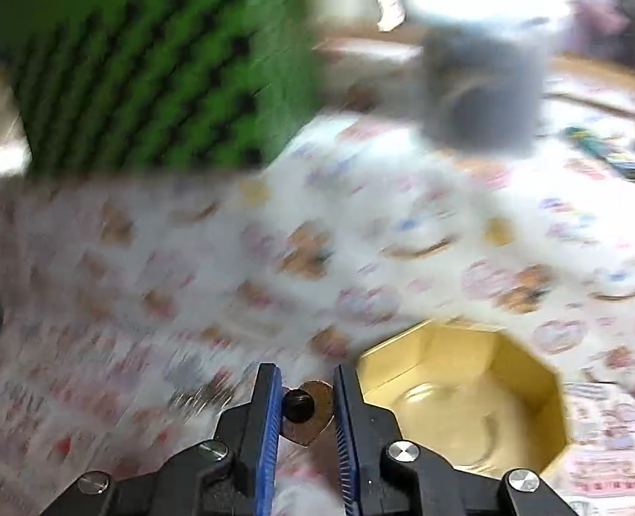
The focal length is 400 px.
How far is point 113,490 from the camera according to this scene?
0.199ft

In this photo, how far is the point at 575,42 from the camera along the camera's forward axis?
0.961 feet

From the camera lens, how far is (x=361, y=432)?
0.088 meters

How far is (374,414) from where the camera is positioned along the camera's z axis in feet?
0.312

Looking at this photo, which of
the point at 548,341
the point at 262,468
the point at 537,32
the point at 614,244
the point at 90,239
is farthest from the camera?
the point at 90,239

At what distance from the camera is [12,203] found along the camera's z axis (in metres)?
0.255

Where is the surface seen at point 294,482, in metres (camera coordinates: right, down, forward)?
(-0.012, 0.120, 0.186)

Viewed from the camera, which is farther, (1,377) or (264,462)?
(1,377)

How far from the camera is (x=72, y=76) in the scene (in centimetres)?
16.5

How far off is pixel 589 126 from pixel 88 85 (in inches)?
13.18

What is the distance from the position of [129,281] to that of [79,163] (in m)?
0.103

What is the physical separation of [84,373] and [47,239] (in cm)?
11.3

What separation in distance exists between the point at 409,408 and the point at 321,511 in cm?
8.4

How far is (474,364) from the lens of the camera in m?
0.245

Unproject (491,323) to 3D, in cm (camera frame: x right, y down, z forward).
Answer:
(10.9, 4.0, 22.7)

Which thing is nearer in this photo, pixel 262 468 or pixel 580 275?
pixel 262 468

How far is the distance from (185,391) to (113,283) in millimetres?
103

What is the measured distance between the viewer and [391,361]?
0.234 metres

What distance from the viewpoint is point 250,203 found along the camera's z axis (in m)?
0.216

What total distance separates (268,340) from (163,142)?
154mm

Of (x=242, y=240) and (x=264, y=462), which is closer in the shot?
(x=264, y=462)

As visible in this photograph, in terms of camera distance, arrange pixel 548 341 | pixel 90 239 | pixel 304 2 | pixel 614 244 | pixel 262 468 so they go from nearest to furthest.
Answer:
pixel 262 468 → pixel 614 244 → pixel 304 2 → pixel 548 341 → pixel 90 239

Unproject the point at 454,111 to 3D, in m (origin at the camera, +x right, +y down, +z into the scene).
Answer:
(0.072, -0.077, 0.189)
